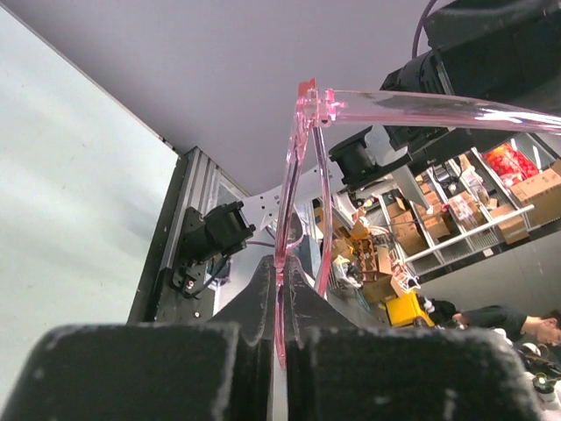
Query: closer one? the spot at pixel [110, 291] / the spot at pixel [370, 173]
Result: From the camera's viewpoint, the closer of the spot at pixel [110, 291] and the spot at pixel [370, 173] is the spot at pixel [110, 291].
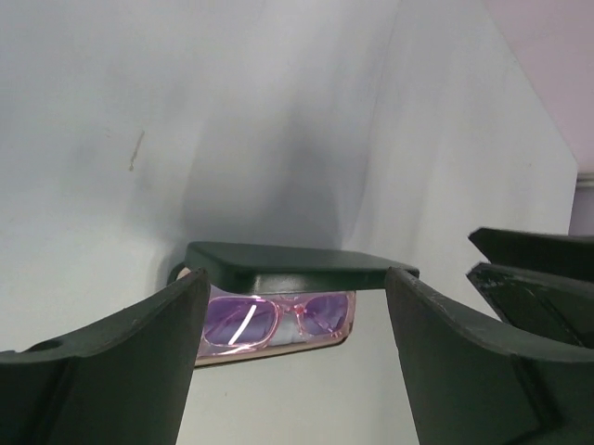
Query: closer one? the spot at pixel [369, 288] / the spot at pixel [502, 31]
Result: From the camera's viewpoint, the closer of the spot at pixel [369, 288] and the spot at pixel [502, 31] is the spot at pixel [369, 288].
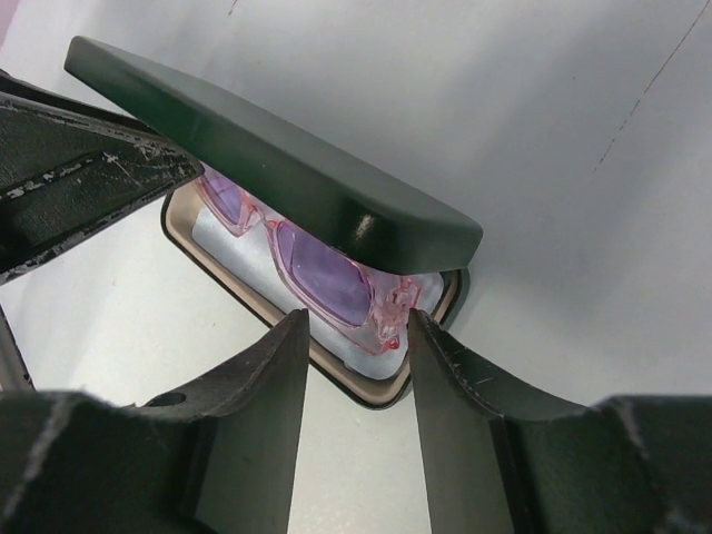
Query: closer one? the spot at pixel [594, 336] / the spot at pixel [67, 82]
Result: From the camera's viewpoint, the closer of the spot at pixel [594, 336] and the spot at pixel [67, 82] is the spot at pixel [594, 336].
